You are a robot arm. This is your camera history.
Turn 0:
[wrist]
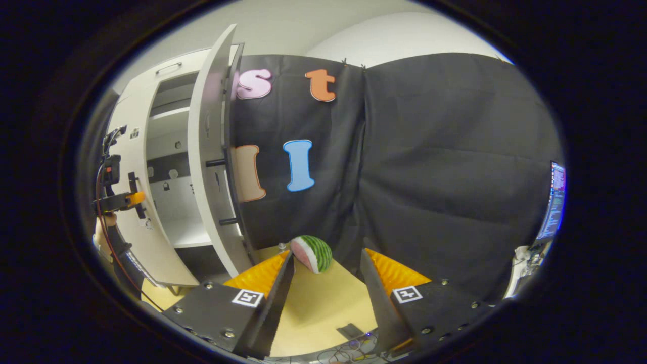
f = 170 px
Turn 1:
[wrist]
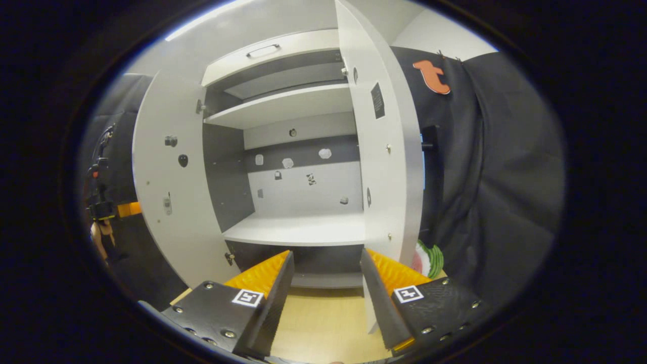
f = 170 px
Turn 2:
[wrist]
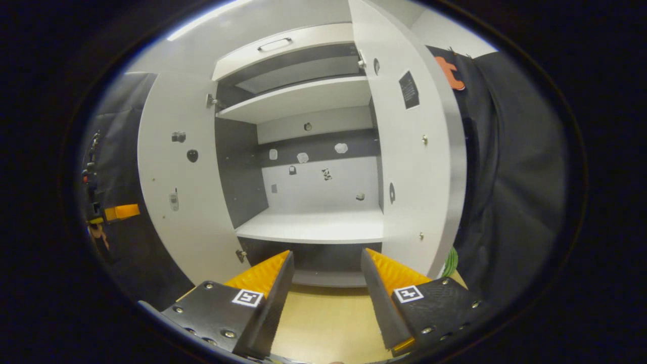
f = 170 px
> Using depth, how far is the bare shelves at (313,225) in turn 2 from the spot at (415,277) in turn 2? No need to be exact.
47 cm
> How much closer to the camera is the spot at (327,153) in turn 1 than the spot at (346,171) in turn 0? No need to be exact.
35 cm
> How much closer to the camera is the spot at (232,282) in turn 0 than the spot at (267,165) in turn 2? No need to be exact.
57 cm
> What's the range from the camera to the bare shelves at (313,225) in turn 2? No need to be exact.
54 cm
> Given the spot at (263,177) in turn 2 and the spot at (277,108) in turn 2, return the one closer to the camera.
the spot at (277,108) in turn 2
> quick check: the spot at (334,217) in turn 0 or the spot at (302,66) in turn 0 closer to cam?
the spot at (302,66) in turn 0
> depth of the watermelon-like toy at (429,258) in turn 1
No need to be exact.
51 cm
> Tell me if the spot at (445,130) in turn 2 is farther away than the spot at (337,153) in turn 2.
no
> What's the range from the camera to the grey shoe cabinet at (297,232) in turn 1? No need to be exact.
52 cm
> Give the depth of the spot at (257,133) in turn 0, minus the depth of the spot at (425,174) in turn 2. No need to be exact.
59 cm
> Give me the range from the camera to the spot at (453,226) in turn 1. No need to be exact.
72 cm
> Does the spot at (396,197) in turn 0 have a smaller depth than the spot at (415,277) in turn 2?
no
